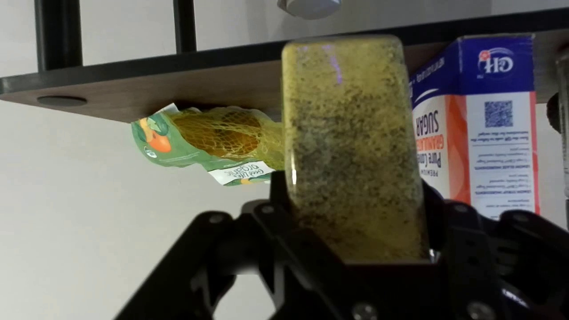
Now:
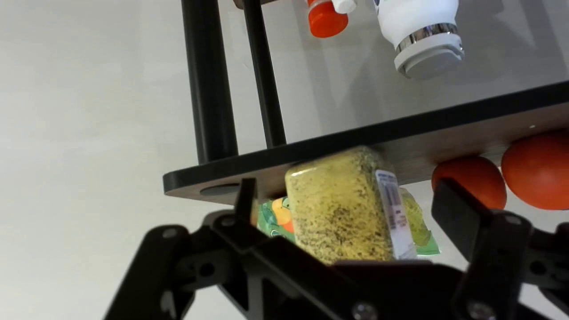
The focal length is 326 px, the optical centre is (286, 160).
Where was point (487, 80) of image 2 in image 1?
hidden
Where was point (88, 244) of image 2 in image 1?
[19, 146]
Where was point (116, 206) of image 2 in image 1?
[46, 112]
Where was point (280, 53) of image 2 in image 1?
out of view
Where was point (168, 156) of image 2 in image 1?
hidden
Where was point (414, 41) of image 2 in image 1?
out of view
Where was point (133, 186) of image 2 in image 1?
hidden
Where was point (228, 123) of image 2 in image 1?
[74, 37]
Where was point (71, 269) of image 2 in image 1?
[3, 167]
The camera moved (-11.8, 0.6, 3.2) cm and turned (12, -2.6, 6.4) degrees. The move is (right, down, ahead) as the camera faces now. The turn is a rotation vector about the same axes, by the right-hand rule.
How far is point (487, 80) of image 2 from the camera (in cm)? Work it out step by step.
Same point in image 1: hidden, so can't triangulate
Depth ≈ 57.8 cm
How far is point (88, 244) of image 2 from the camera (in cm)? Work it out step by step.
Same point in image 1: (19, 146)
Lens distortion: small
With the camera's turn undone = (19, 146) rotated by (-12, 2.6, -6.4) degrees = (41, 243)
Disparity in x = 41 − 88 = -47 px
Pixels from centre = 41 − 286 = -245 px
Depth = (focal length × move right − pixels from centre × move ahead) / disparity = (326 × (-11.8) − (-245) × 3.2) / (-47) = (-3846.8 − (-784)) / (-47) = -3062.8 / (-47) = 65.2 cm
